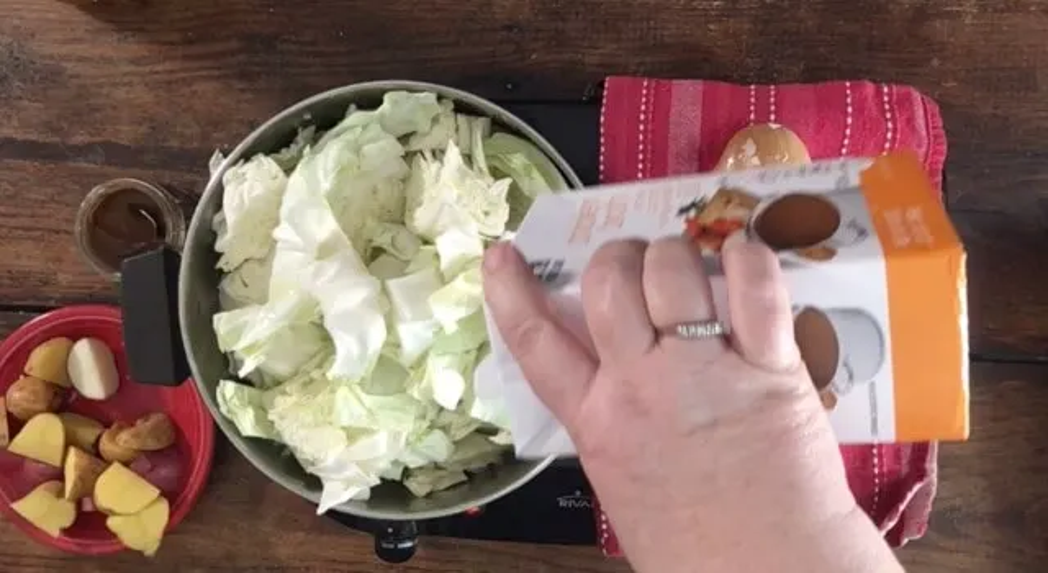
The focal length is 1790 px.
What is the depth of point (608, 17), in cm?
120.6
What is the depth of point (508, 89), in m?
1.204
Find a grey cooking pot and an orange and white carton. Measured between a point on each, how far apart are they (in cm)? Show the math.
Grey cooking pot: at (205, 306), depth: about 111.7 cm
Orange and white carton: at (831, 275), depth: about 84.7 cm
Gap in the image plane: about 34.5 cm
Depth gap = 111.7 - 84.7 = 27.0 cm
Straight-line distance = sqrt(gap in the image plane^2 + depth gap^2) = sqrt(34.5^2 + 27.0^2) = 43.8 cm
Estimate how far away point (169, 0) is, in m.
1.233
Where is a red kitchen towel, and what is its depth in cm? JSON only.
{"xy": [826, 133], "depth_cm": 115.0}
